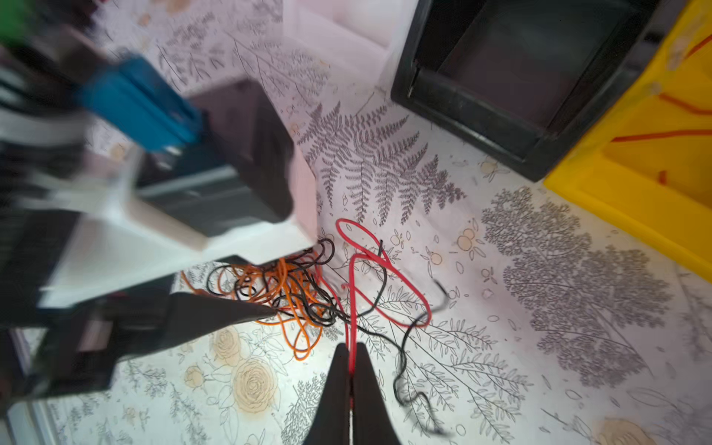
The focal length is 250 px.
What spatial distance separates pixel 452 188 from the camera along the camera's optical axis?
0.202 m

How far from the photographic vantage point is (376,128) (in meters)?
0.226

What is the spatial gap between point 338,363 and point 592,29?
296 millimetres

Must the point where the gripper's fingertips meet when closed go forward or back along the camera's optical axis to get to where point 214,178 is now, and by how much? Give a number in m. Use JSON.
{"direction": "back", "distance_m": 0.039}

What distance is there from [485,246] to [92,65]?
211 mm

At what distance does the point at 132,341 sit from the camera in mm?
101

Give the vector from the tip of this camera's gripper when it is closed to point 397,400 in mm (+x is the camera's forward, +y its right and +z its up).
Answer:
(86, 34, -74)

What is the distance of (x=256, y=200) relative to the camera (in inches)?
2.43

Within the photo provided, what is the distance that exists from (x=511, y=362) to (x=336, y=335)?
125 millimetres

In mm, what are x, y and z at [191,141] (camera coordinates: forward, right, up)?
(58, -37, 16)

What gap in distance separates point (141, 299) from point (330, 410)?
0.085m

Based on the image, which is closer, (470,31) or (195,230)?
(195,230)

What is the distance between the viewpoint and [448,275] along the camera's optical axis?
189mm

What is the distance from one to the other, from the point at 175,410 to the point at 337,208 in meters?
0.213

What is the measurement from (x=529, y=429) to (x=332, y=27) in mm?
304

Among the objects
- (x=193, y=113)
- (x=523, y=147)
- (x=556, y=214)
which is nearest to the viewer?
(x=193, y=113)

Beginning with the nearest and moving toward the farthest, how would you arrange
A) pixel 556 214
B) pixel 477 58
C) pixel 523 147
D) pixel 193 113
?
pixel 193 113 → pixel 523 147 → pixel 556 214 → pixel 477 58

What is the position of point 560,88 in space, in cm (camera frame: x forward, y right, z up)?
(19.6, 16.4, 9.4)

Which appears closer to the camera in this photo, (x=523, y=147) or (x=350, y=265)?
(x=523, y=147)

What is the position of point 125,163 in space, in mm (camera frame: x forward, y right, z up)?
(62, -56, 12)

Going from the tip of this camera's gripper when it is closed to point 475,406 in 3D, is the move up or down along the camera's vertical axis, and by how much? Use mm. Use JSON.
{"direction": "down", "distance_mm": 71}

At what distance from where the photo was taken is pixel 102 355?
0.090 m

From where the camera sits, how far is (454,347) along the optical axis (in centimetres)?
17.9

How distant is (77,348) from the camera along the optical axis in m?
0.081

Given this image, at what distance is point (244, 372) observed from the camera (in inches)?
8.18

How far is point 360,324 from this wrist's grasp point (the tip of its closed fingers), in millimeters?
106

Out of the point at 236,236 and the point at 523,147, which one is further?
the point at 523,147
